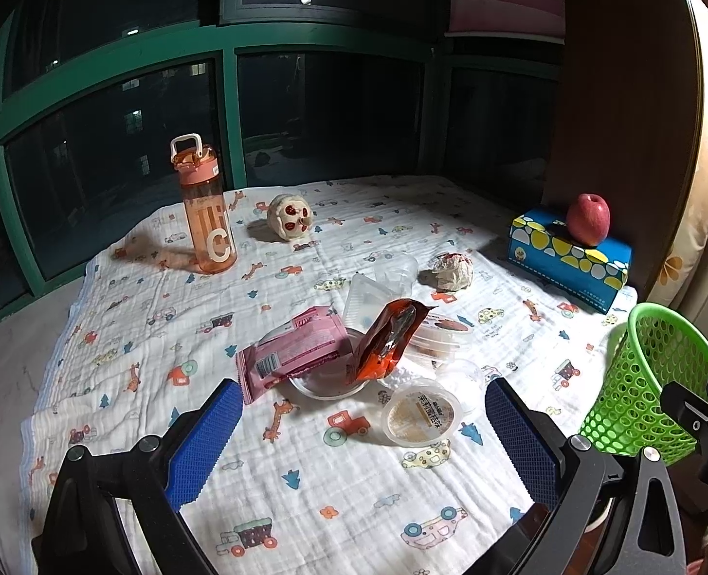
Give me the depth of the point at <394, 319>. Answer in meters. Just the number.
0.248
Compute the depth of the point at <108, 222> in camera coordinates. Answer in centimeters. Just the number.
52.3
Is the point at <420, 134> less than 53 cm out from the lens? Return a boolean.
false
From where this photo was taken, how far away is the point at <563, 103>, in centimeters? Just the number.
41.2
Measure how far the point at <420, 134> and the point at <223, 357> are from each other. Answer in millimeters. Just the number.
870
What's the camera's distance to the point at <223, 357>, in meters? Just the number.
0.333
